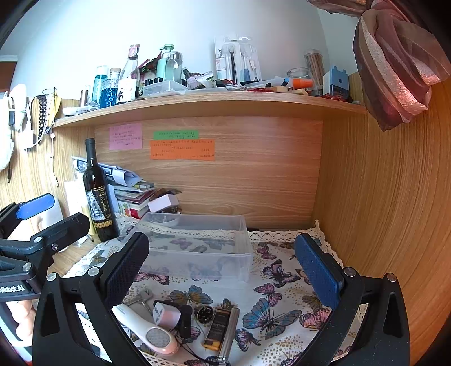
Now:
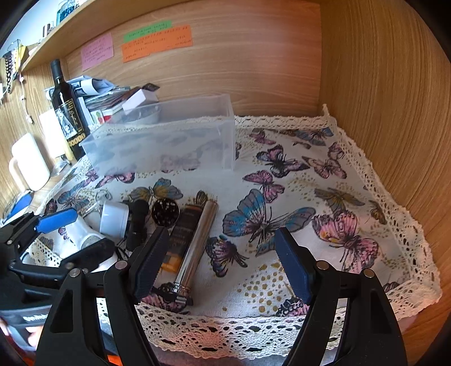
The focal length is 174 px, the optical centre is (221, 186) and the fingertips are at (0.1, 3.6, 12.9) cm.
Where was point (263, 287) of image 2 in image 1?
[271, 354]
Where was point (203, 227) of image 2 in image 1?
[232, 324]
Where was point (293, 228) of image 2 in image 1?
[287, 323]
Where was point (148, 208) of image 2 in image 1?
[192, 310]
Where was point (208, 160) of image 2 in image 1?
[227, 273]
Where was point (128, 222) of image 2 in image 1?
[179, 320]
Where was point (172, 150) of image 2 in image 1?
[197, 259]
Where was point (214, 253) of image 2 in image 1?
[239, 338]
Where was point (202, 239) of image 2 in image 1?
[232, 331]
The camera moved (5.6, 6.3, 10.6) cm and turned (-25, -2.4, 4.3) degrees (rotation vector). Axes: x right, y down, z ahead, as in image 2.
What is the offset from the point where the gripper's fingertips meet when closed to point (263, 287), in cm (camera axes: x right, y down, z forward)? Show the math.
Same point in image 1: (271, 354)
Lens distortion: too large to triangulate
Estimated depth: about 11.2 cm
Right of the camera: about 3.2 cm
Down from the camera: about 7.5 cm
Offset = (right, down, depth) - fingertips = (3.2, 7.5, 11.2) - (0.1, 3.6, 12.9) = (3.1, 3.9, -1.7) cm
Between the fingers? no
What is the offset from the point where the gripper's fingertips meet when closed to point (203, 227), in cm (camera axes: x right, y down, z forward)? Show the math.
Same point in image 1: (232, 324)
Lens distortion: too large to triangulate
Estimated depth: about 16.6 cm
Right of the camera = (x - centre x) * depth / focal length = (203 - 221) * 16.6 / 174 = -1.7 cm
Down from the camera = (y - centre y) * depth / focal length = (227 - 186) * 16.6 / 174 = 3.9 cm
Offset = (right, down, depth) - fingertips = (-1.7, 3.9, 16.6) - (0.1, 3.6, 12.9) = (-1.8, 0.3, 3.7) cm
Between the fingers? no
